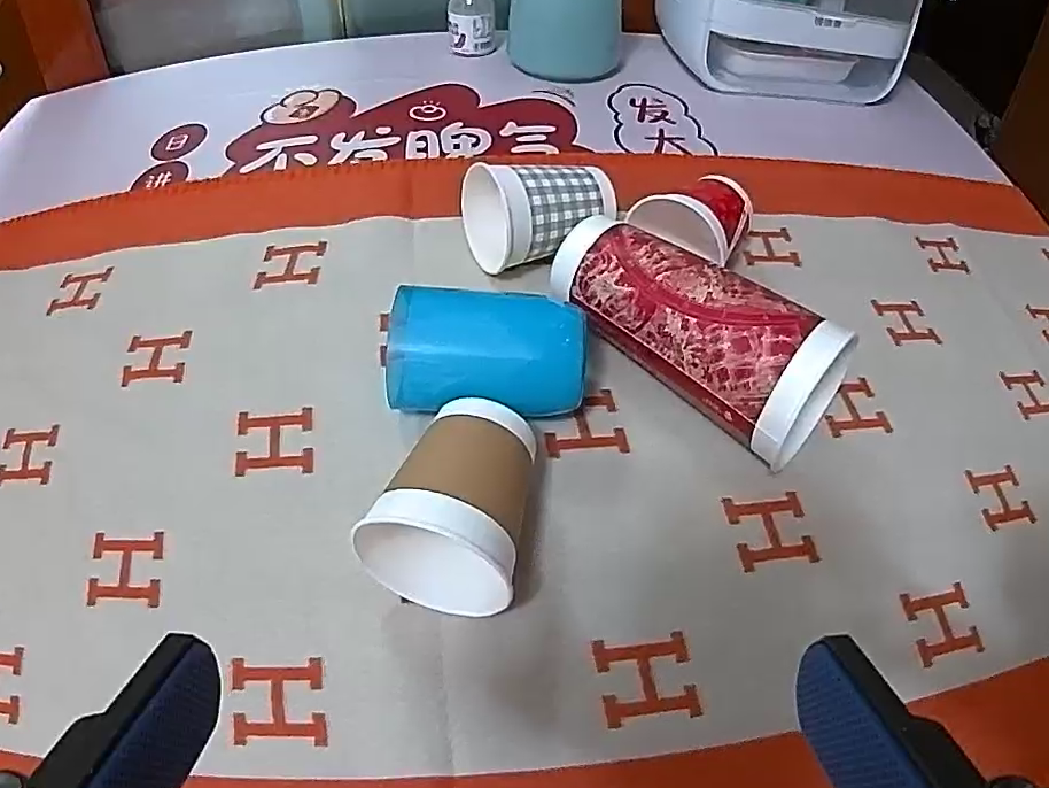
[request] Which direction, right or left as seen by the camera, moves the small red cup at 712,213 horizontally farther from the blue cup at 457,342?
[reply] Right.
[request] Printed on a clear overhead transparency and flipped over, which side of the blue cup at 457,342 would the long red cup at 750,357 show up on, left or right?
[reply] Left.
